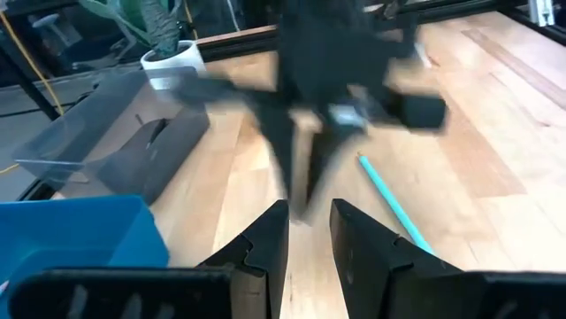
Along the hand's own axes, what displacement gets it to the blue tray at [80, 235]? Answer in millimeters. left: 210 millimetres, down: 105 millimetres, forward: 137 millimetres
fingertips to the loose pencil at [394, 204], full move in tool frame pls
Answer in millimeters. right: 88 millimetres, down: 69 millimetres, forward: 135 millimetres
